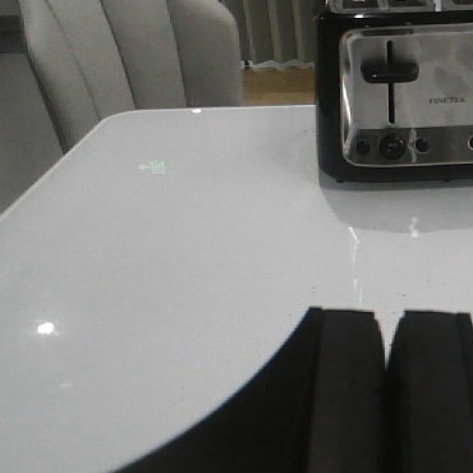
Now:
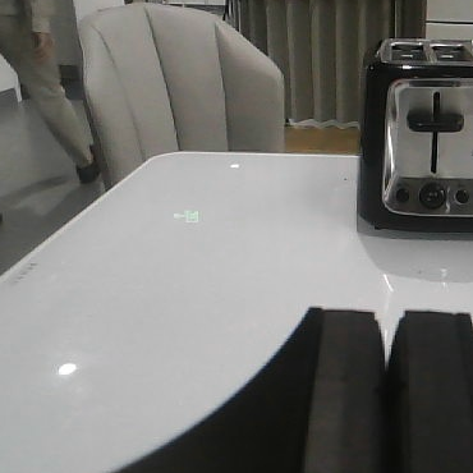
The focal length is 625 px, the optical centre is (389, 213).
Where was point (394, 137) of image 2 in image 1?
[349, 89]
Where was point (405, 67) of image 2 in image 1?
[356, 16]
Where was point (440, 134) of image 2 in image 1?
[395, 84]
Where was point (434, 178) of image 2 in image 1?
[392, 128]
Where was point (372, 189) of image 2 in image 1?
[332, 143]
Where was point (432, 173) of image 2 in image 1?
[391, 123]
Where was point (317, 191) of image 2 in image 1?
[278, 145]
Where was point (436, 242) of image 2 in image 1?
[399, 192]
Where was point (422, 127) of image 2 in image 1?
[377, 78]
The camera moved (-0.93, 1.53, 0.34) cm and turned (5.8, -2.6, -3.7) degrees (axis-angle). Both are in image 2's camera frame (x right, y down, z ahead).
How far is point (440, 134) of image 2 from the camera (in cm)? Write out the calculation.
Same point in image 1: (395, 84)
Lens distortion: small
With the camera's turn undone = (395, 84) rotated by (-5.8, 2.6, 3.7) degrees = (429, 150)
Disparity in y = 150 - 134 = 16 px
Pixels from centre = 150 - 213 = -63 px
Depth = (focal length · move down - pixels from centre · move ahead) / disparity = (625 · 1.53 - (-63) · 0.34) / 16 = (956.25 - (-21.42)) / 16 = 977.67 / 16 = 61.1 cm
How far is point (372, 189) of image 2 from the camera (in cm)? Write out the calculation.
Same point in image 1: (332, 143)
Lens distortion: small
With the camera's turn undone = (332, 143) rotated by (-5.8, 2.6, 3.7) degrees = (363, 204)
Disparity in y = 204 - 189 = 15 px
Pixels from centre = 204 - 213 = -9 px
Depth = (focal length · move down - pixels from centre · move ahead) / disparity = (625 · 1.53 - (-9) · 0.34) / 15 = (956.25 - (-3.06)) / 15 = 959.31 / 15 = 64.0 cm
